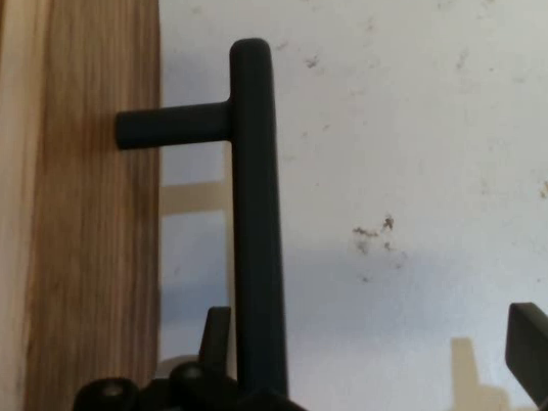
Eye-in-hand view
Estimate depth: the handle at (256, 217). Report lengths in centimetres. 19.5 cm
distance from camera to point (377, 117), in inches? 10.9 in
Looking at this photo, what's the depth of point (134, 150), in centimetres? 23.5 cm
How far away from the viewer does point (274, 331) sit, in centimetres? 18.3 cm
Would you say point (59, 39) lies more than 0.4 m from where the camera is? no
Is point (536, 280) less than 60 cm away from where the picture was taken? yes
